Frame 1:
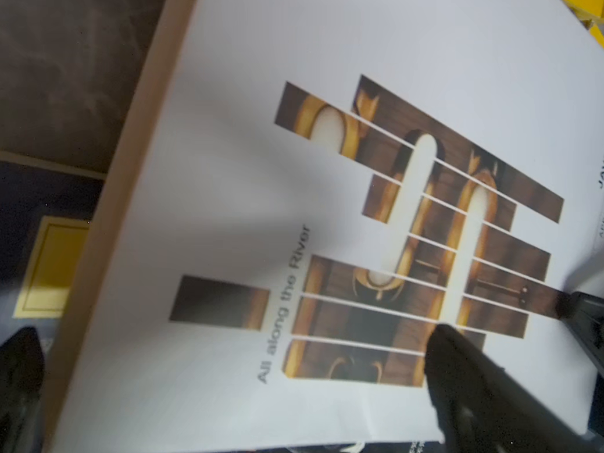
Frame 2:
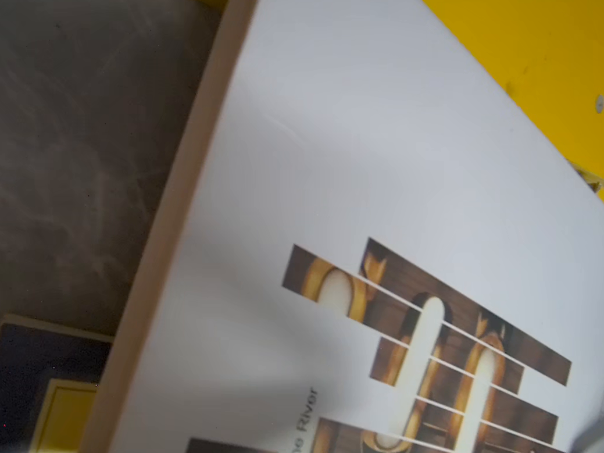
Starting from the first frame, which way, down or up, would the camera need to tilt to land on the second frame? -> up
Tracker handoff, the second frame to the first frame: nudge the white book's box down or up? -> up
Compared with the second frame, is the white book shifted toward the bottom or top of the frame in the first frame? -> top
